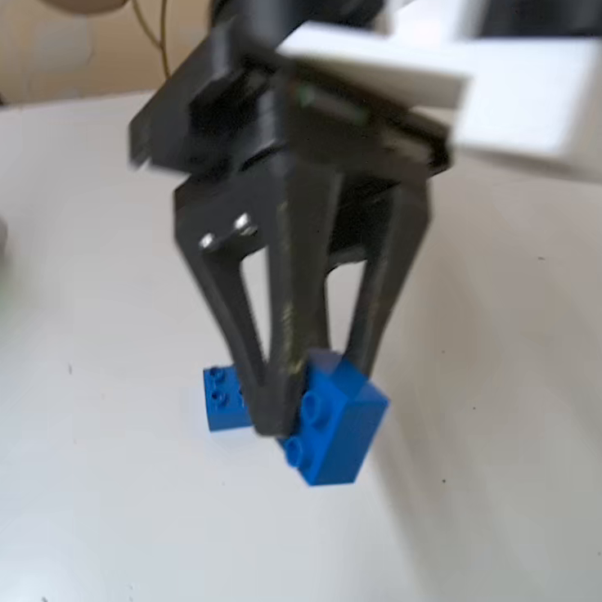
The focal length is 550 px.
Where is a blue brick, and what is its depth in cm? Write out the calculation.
Pixel: (341, 406)
Edge pixels: (315, 485), (352, 366)
Size in pixels = sqrt((352 - 315)**2 + (485 - 366)**2) = 125 px
True size ~ 3.7 cm
Depth = focal length * true size / size in pixels = 550 * 3.7 / 125 = 16.3 cm
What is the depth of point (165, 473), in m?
0.31
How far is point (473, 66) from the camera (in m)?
0.12
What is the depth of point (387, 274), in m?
0.18
